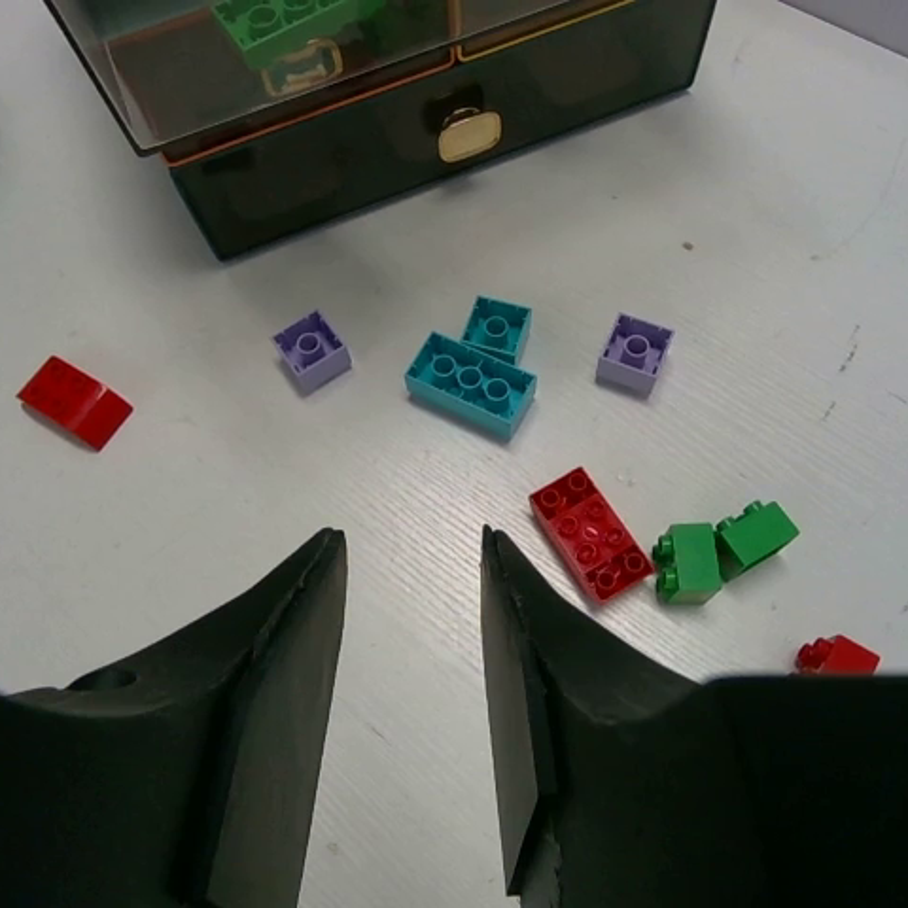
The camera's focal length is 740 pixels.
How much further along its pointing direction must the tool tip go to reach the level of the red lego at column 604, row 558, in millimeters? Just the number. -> 108
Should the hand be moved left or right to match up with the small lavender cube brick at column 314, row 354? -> left
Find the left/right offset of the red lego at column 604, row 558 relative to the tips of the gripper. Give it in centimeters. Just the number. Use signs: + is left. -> -8.2
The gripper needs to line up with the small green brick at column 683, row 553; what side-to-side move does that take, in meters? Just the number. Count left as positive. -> -0.116
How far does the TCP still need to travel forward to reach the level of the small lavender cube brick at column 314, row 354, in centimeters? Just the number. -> 22.4
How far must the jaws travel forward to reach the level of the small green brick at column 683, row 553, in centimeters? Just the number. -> 10.2
